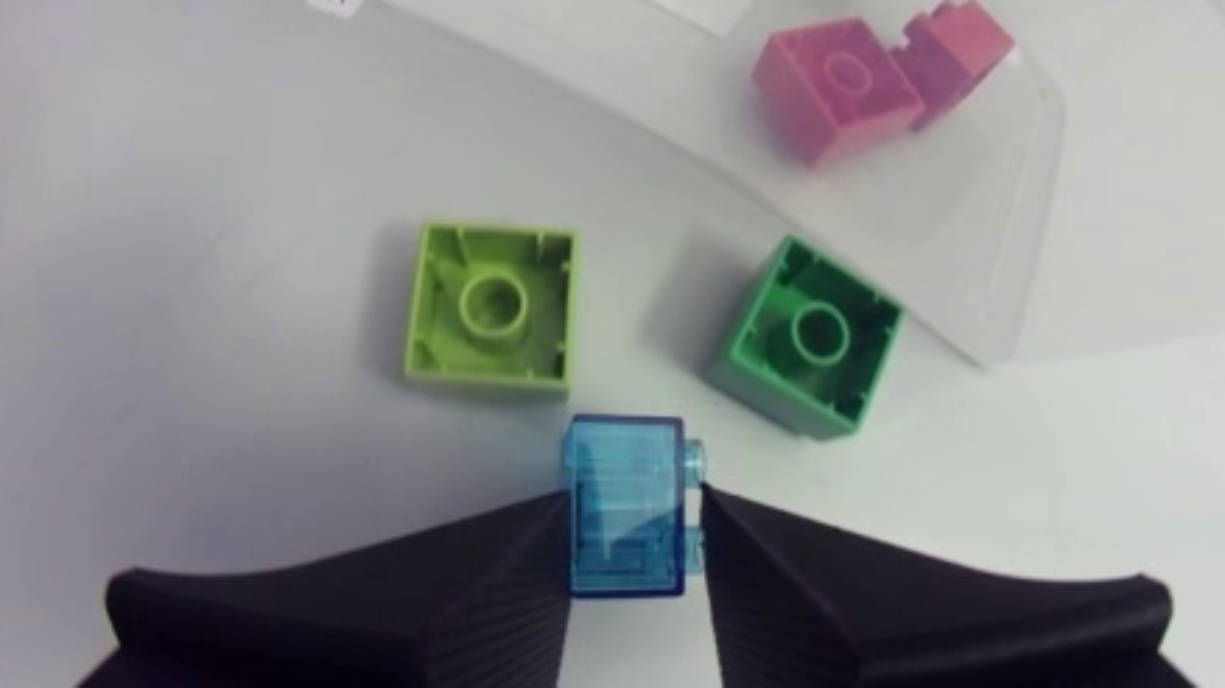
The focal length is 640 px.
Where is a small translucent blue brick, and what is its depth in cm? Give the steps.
Position in the image: (630, 488)
Edge pixels: (630, 418), (630, 597)
Size in the image = 597 - 418 = 179 px
Physical size ≈ 3.1 cm
Depth = focal length · physical size / size in the image = 640 · 3.1 / 179 = 11.1 cm
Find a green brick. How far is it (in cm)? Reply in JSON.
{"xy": [806, 337], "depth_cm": 13.5}
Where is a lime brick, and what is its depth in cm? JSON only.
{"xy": [490, 306], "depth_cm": 12.5}
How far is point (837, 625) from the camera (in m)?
0.05
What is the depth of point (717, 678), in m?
0.13
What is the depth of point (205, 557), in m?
0.11
